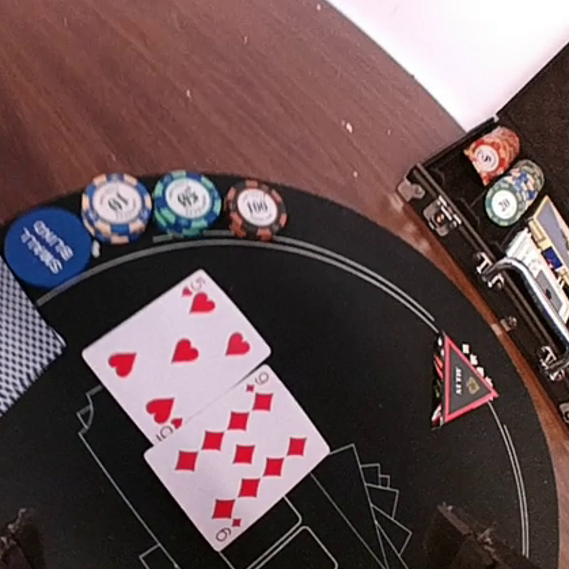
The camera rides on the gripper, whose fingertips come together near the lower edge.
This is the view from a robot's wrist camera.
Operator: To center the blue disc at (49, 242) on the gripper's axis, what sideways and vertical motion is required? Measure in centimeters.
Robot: left by 10.1 / up by 2.1
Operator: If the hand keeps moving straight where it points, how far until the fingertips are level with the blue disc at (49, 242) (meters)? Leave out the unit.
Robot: 0.164
